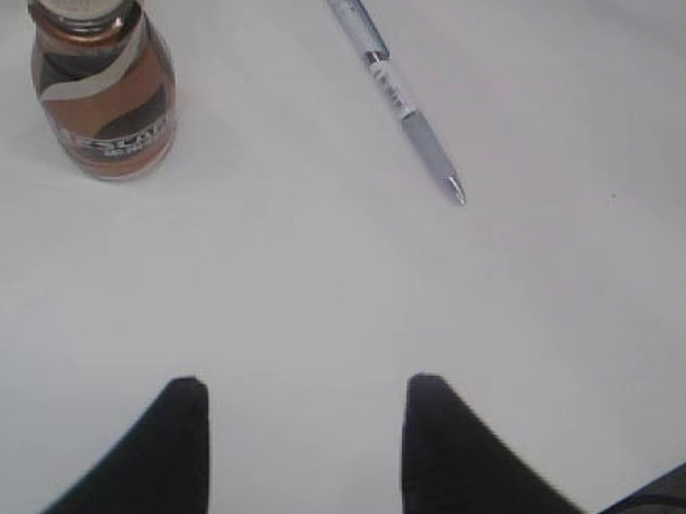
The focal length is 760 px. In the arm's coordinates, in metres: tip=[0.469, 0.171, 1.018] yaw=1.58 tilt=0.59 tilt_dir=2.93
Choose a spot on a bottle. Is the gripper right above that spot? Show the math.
Bottle: at (100, 56)
Where the gripper would land: (220, 403)
Error right in the image ≈ -0.053 m
Error up in the image ≈ 0.121 m
Image right, in the arm's axes = (cos(yaw), sin(yaw)) = (cos(1.58), sin(1.58)) = (-0.009, 1.000)
Image up, in the arm's axes = (-sin(yaw), cos(yaw)) = (-1.000, -0.009)
Move = error right * image right + error up * image up = -0.053 * (-0.009, 1.000) + 0.121 * (-1.000, -0.009) = (-0.121, -0.054) m
New position = tip + move = (0.469, 0.171) + (-0.121, -0.054) = (0.348, 0.117) m
Length of the move = sqrt((-0.121)^2 + (-0.054)^2) = 0.133 m
Lined up (within 0.02 m)? 0.133 >= 0.02, so no
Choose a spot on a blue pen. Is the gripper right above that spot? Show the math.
Blue pen: at (394, 87)
Where the gripper would land: (220, 403)
Error right in the image ≈ 0.088 m
Error up in the image ≈ 0.167 m
Image right, in the arm's axes = (cos(yaw), sin(yaw)) = (cos(1.58), sin(1.58)) = (-0.009, 1.000)
Image up, in the arm's axes = (-sin(yaw), cos(yaw)) = (-1.000, -0.009)
Move = error right * image right + error up * image up = 0.088 * (-0.009, 1.000) + 0.167 * (-1.000, -0.009) = (-0.168, 0.086) m
New position = tip + move = (0.469, 0.171) + (-0.168, 0.086) = (0.301, 0.257) m
Length of the move = sqrt((-0.168)^2 + 0.086^2) = 0.189 m
Lined up (within 0.02 m)? 0.189 >= 0.02, so no
